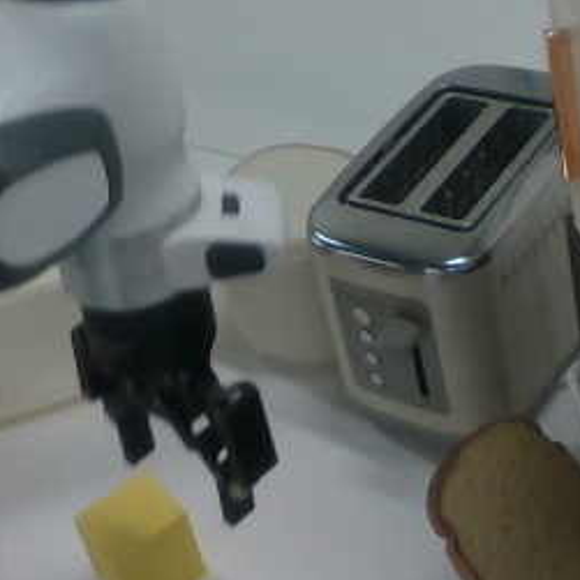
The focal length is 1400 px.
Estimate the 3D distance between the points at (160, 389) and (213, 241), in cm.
11.7
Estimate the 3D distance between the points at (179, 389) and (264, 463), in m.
0.065
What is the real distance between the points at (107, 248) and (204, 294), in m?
0.081
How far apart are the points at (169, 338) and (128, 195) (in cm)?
10.0
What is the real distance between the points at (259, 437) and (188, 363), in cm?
6.0
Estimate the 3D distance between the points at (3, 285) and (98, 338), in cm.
12.0
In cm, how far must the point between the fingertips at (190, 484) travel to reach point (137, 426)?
5.1
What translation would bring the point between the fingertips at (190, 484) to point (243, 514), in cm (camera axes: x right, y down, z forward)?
3.4, 0.7, -4.5
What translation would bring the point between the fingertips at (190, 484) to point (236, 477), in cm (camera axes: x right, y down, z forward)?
3.0, -2.2, -7.5
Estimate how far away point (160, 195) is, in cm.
73.5
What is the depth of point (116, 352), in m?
0.783
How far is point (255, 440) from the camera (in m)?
0.798
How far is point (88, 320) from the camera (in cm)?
78.7
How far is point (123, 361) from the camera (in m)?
0.786
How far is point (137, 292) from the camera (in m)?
0.752
